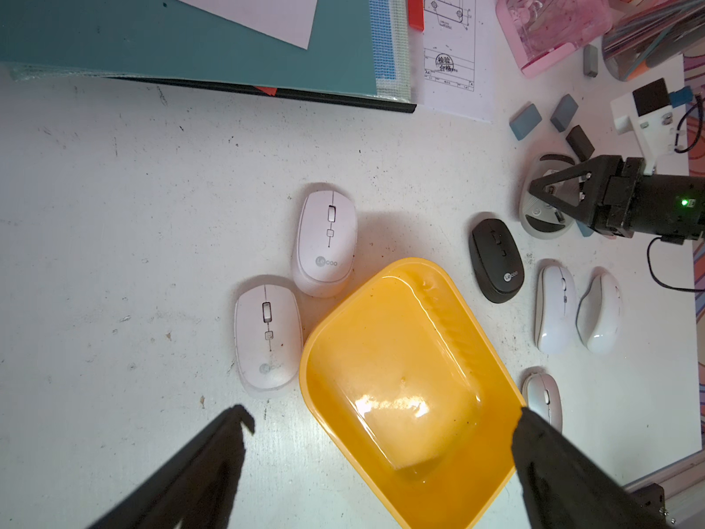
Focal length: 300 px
- Euclidean distance to the black mouse near (x=495, y=256) from fingertips: 30.0 centimeters
- L/R of the grey mouse near (x=542, y=395) w.r.t. gripper: right
- jaw tips to the grey mouse near (x=542, y=395) forward along the approach axis: 20.7 centimeters
